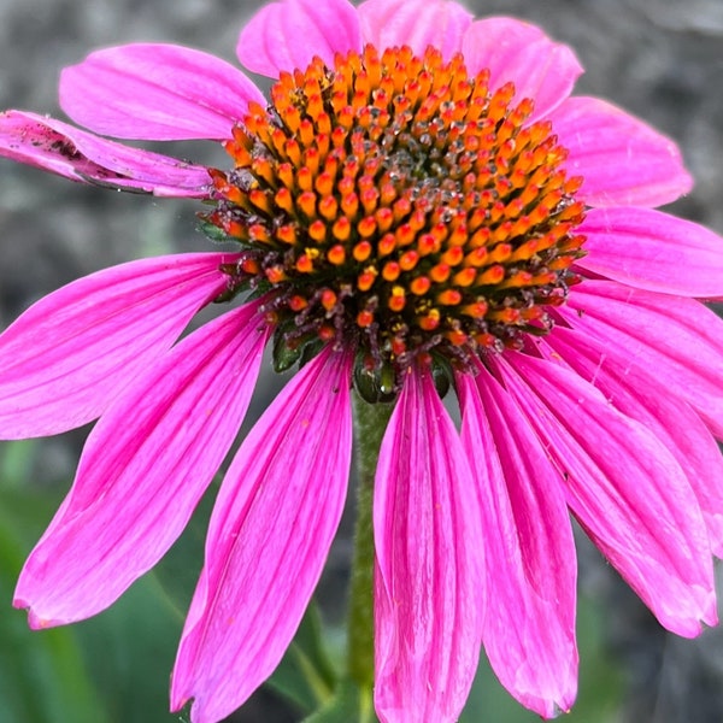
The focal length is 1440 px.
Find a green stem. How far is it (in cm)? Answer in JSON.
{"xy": [364, 547], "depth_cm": 14.2}
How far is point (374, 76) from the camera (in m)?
0.137
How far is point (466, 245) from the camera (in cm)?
13.1
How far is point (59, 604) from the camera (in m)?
0.117
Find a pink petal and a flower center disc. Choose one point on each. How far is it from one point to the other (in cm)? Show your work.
Pink petal: pixel (269, 540), depth ≈ 12.2 cm
Flower center disc: pixel (398, 212), depth ≈ 12.8 cm
Offset in the image plane ≈ 3.1 cm
Depth offset = 12.8 − 12.2 = 0.6 cm
Distance = √(offset in the image plane² + depth offset²) = √(3.1² + 0.6²) = 3.2 cm
